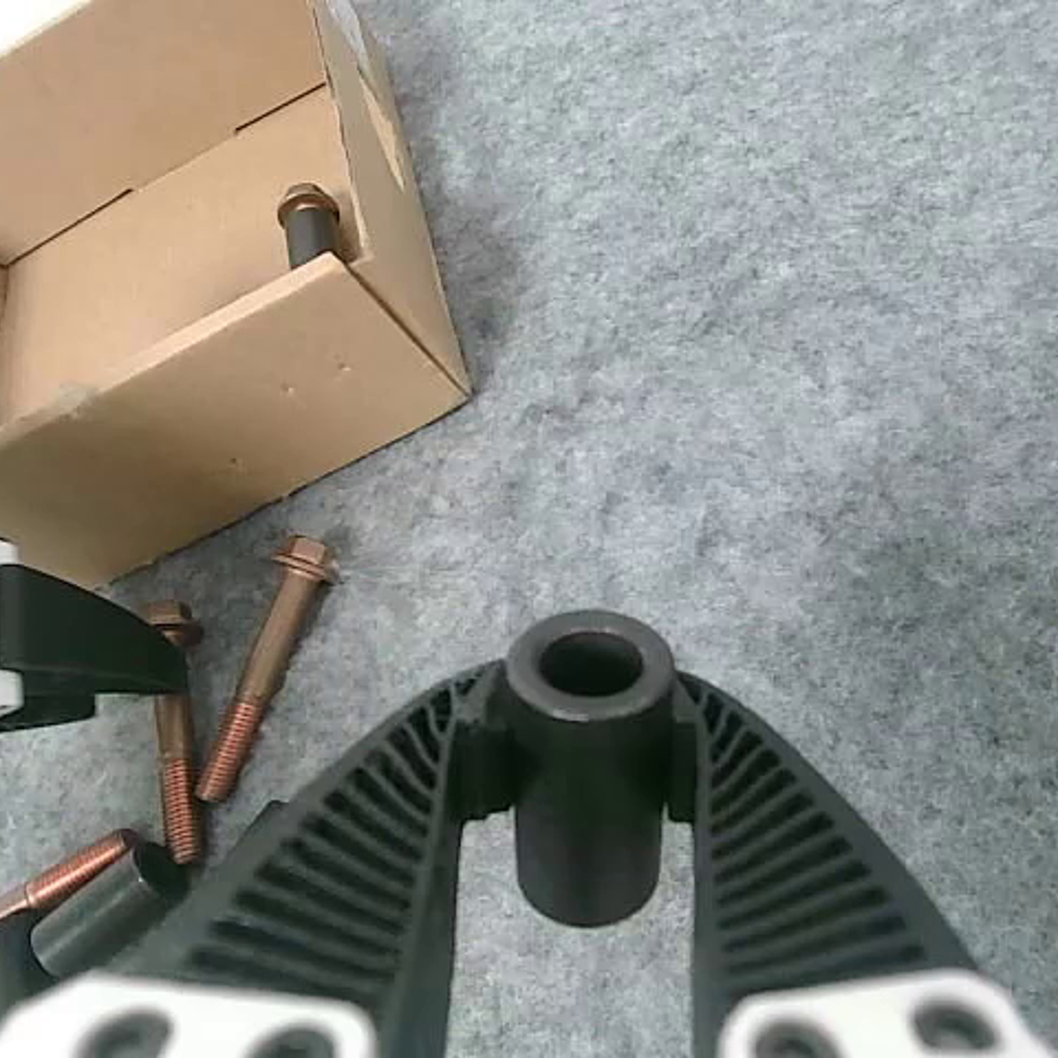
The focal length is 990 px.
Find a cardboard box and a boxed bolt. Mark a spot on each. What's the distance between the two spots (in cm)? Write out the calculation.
Cardboard box: at (208, 408), depth ≈ 26.6 cm
Boxed bolt: at (309, 219), depth ≈ 33.8 cm
Difference across the image ≈ 7.3 cm
Depth difference = 33.8 − 26.6 = 7.2 cm
Distance = √(difference across the image² + depth difference²) = √(7.3² + 7.2²) = 10.3 cm
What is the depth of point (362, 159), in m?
0.276
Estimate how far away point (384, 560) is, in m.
0.286
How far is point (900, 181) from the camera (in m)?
0.285
